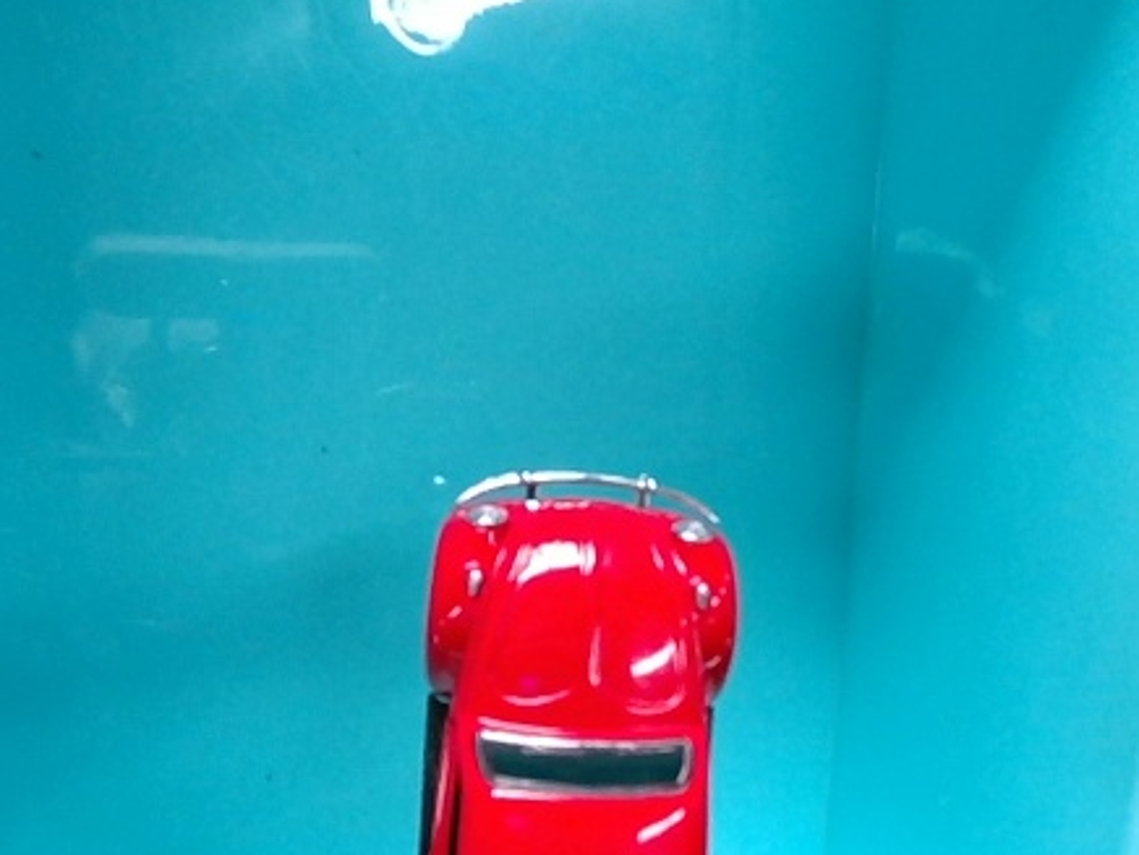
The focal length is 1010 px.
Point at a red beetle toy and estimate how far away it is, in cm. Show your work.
Location: (570, 806)
Edge pixels: (425, 812), (710, 825)
Size in pixels = sqrt((710 - 425)^2 + (825 - 812)^2) = 285 px
Actual size: about 3.8 cm
Depth = focal length * actual size / size in pixels = 1010 * 3.8 / 285 = 13.5 cm
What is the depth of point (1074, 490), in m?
0.209
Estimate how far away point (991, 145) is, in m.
0.217
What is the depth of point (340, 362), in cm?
21.0
